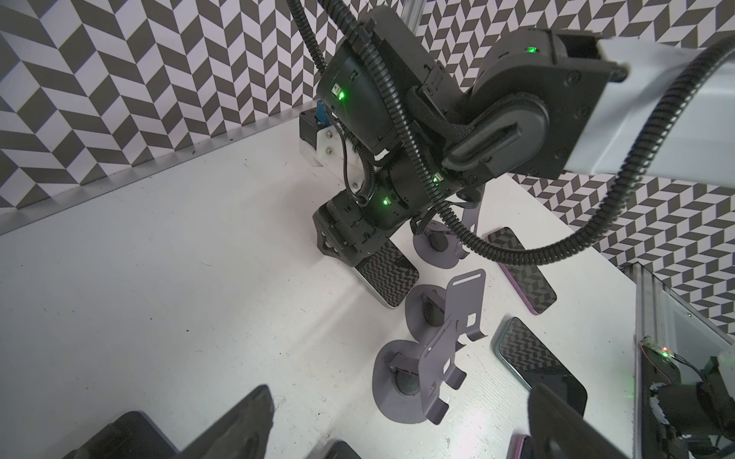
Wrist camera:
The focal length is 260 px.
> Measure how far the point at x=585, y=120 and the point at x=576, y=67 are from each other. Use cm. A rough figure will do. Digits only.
3
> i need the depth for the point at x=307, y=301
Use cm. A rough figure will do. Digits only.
30
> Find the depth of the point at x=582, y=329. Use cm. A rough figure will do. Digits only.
43
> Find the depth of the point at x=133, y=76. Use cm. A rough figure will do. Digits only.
27
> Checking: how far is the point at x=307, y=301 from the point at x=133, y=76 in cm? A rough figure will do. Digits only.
29
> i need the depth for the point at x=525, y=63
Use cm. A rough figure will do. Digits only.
13
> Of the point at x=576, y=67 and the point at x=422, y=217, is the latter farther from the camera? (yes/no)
Yes.
